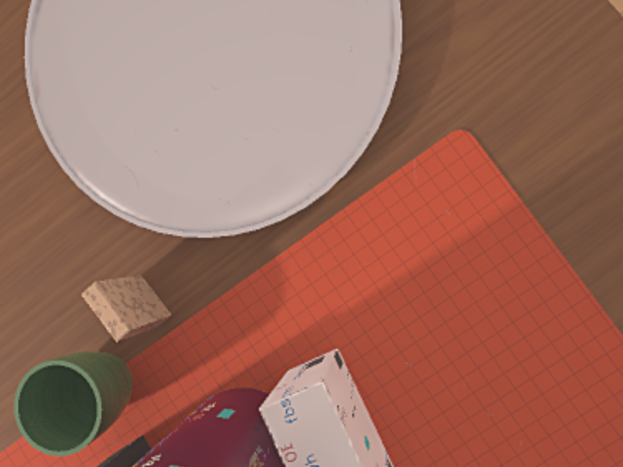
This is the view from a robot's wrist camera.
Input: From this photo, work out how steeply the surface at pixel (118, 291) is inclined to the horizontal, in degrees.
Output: 90
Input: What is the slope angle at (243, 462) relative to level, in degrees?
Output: 90
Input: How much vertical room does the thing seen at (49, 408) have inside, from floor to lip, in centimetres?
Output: 4.3
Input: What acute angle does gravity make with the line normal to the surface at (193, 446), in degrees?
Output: 90
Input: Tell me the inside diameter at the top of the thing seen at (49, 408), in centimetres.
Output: 4.1
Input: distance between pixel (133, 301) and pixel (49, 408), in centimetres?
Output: 7.4
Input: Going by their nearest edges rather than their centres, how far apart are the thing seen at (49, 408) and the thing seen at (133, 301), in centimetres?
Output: 2.2
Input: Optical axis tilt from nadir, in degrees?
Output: 8
